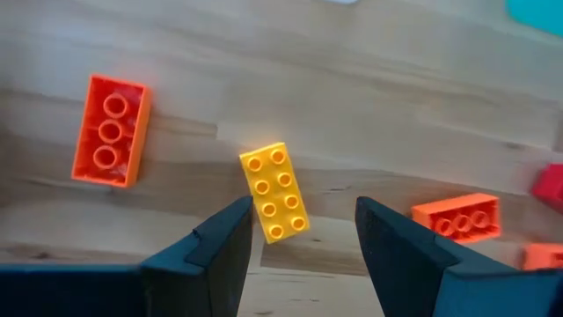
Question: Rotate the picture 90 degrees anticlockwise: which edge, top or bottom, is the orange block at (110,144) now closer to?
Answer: bottom

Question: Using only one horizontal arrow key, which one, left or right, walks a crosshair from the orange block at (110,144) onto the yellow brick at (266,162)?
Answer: right

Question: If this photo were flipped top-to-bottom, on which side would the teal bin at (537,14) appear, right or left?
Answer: right

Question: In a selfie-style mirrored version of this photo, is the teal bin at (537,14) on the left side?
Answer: yes

